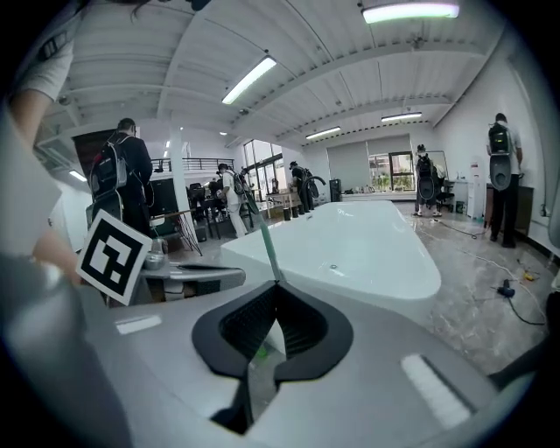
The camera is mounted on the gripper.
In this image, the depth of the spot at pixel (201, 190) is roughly 3.27 metres.
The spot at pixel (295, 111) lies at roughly 2.86 metres from the camera.
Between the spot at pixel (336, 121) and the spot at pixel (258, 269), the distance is 4.39 metres.
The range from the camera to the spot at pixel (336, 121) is 3.07 metres.
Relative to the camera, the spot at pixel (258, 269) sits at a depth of 0.40 metres.
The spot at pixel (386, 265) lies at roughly 0.25 metres from the camera.
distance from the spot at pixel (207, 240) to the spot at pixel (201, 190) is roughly 1.53 metres
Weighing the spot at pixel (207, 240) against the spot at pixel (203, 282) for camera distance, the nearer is the spot at pixel (203, 282).
